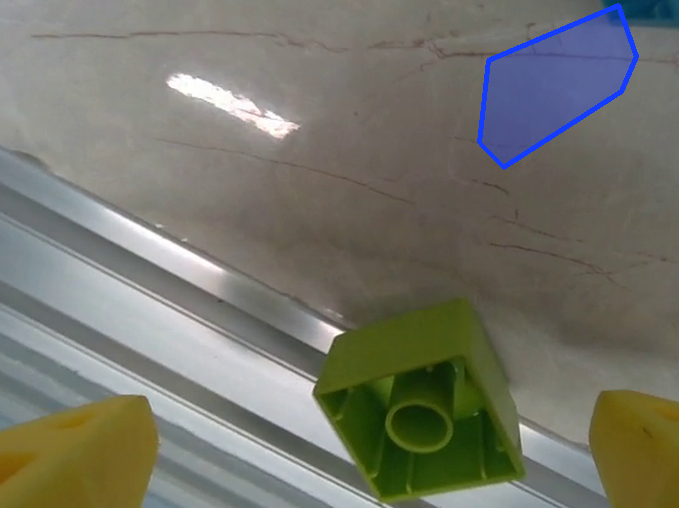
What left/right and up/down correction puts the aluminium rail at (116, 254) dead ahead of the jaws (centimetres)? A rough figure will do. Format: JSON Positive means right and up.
{"right_cm": -6, "up_cm": 1}
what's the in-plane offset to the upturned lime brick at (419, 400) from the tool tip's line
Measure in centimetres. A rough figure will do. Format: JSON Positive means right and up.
{"right_cm": 1, "up_cm": 0}
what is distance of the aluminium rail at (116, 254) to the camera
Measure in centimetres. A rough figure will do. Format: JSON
{"estimate_cm": 12}
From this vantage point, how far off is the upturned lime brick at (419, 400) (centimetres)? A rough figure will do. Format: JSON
{"estimate_cm": 10}
